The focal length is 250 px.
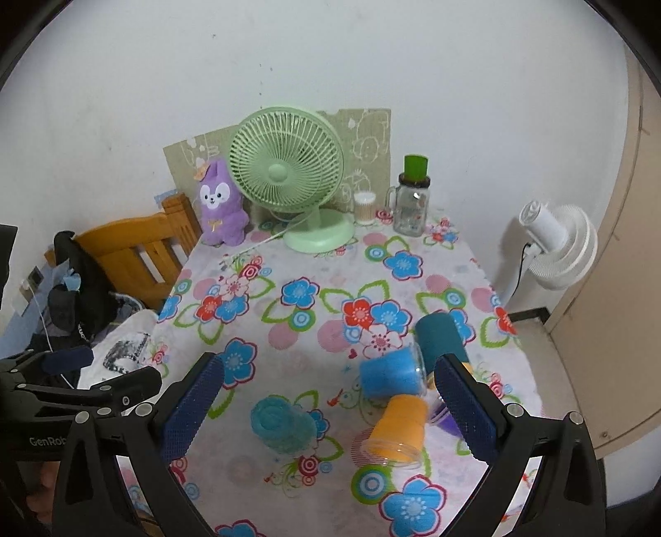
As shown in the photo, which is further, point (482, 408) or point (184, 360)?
point (184, 360)

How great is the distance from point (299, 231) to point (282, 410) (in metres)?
0.435

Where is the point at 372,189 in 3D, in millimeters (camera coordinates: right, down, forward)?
(118, -250, 642)

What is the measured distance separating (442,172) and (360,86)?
319 mm

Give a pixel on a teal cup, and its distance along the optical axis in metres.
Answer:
[281,426], 0.239 metres

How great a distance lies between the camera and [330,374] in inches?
14.27

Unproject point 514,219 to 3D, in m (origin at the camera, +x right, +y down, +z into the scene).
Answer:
(0.642, -0.219, 0.690)

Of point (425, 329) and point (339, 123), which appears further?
point (339, 123)

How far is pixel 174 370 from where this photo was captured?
0.378 m

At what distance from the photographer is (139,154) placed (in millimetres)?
505

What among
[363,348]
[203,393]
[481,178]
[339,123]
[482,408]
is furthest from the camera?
[481,178]

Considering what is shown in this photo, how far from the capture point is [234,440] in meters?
0.293

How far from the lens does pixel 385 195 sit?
0.654 meters

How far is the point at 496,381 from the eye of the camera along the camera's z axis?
0.311 m

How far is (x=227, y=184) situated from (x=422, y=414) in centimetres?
60.5

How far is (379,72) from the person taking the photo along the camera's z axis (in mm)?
422

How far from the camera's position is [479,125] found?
490mm

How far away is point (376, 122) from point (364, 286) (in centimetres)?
39.5
